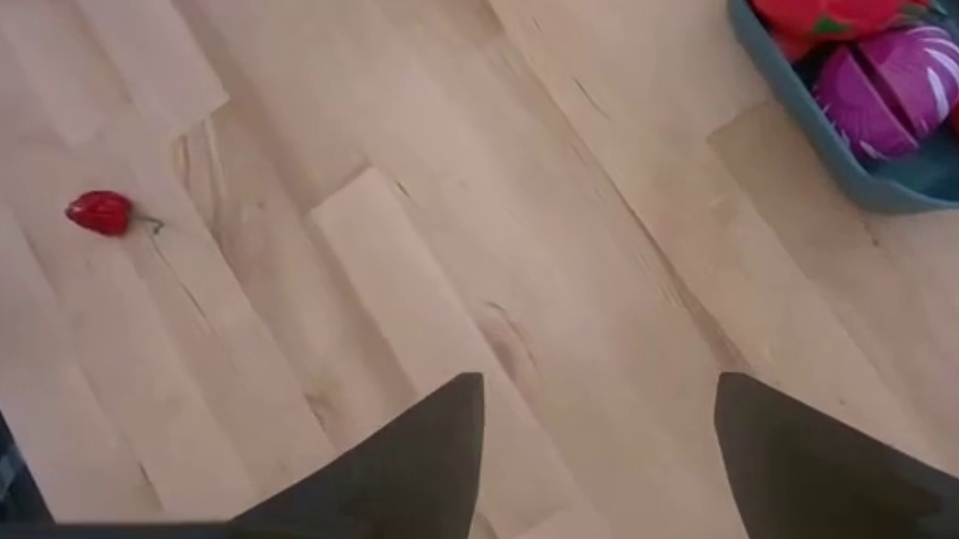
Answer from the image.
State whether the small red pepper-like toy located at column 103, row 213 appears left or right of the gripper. Left!
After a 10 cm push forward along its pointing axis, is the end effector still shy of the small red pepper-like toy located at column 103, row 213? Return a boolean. true
